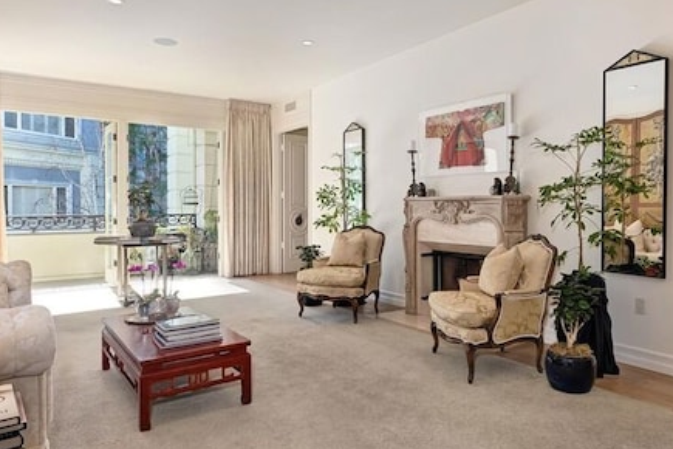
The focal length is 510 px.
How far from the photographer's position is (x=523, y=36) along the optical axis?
4271mm

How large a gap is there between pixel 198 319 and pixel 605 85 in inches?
127

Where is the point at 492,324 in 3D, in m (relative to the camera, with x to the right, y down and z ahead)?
(1.04, 0.66, 3.29)

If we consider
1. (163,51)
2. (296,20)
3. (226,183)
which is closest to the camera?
(296,20)

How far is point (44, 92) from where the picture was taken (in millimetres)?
7290

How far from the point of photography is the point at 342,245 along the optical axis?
556 cm

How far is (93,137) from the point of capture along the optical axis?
812 centimetres

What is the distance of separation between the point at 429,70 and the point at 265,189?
4.14 m

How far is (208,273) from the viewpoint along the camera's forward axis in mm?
8901

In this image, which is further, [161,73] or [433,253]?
[161,73]

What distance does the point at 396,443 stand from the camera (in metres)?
2.49

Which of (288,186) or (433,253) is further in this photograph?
(288,186)

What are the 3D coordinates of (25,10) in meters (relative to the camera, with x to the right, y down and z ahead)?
(-2.69, -1.88, 4.78)

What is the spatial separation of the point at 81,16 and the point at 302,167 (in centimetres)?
454

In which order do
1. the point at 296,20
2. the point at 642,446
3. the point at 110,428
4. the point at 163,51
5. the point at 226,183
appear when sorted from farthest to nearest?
the point at 226,183
the point at 163,51
the point at 296,20
the point at 110,428
the point at 642,446

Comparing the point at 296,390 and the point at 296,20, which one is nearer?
the point at 296,390

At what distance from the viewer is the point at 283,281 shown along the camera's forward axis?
7.94 meters

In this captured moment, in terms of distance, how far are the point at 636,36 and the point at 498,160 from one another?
1492mm

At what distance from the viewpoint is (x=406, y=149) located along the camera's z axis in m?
5.71

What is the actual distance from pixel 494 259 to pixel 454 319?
56 cm

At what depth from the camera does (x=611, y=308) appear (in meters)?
3.63

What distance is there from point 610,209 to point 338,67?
401cm

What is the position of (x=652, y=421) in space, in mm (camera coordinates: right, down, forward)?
(1679, 1052, 2564)
